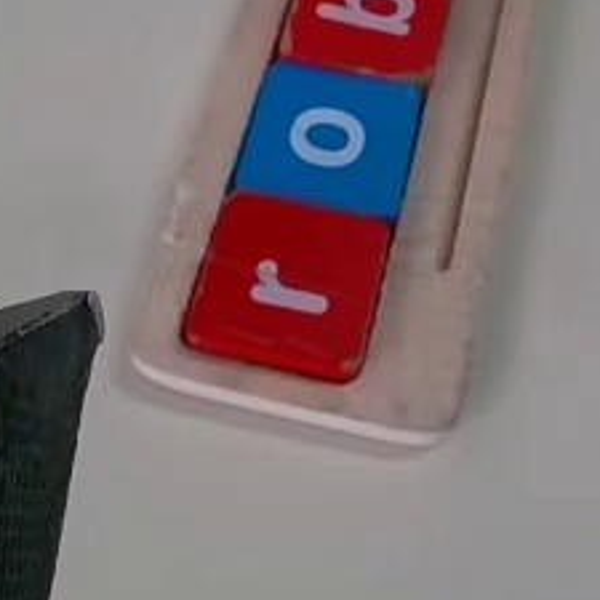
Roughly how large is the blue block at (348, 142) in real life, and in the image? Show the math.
Actual size ≈ 3.1 cm
Endpoints: (251, 123), (408, 154)
Apparent size = √((408 - 251)² + (154 - 123)²) = 160 px
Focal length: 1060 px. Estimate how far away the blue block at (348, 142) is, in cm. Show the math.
Distance from the camera = focal length × actual size / apparent size = 1060 × 3.1 / 160 = 20.5 cm
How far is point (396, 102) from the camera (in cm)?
21.0
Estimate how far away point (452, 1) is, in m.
0.229
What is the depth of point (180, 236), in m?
0.196
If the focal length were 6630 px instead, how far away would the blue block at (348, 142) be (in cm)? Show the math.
Distance from the camera = focal length × actual size / apparent size = 6630 × 3.1 / 160 = 128.5 cm
